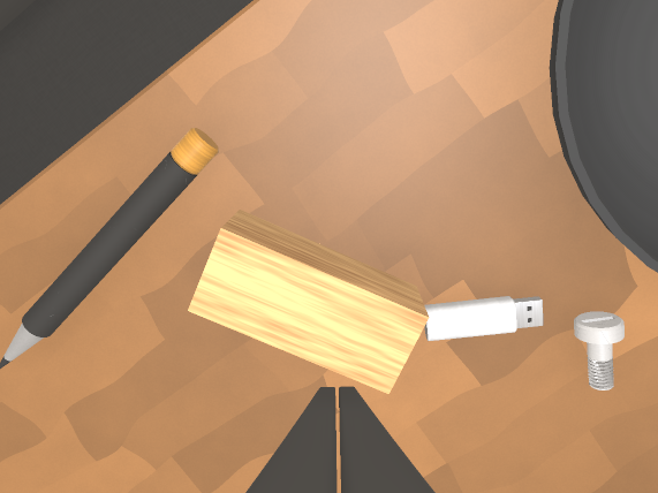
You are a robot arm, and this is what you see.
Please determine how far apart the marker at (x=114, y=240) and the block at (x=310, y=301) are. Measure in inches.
3.4 inches
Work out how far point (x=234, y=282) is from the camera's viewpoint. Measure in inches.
7.7 inches
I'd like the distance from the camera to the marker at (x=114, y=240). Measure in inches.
8.5 inches
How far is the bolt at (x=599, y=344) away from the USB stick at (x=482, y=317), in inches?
2.0 inches
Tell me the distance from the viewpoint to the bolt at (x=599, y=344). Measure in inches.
8.7 inches
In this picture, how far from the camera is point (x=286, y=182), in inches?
8.7 inches
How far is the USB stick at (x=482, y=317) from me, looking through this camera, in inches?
8.8 inches
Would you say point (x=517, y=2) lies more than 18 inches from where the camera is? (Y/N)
N
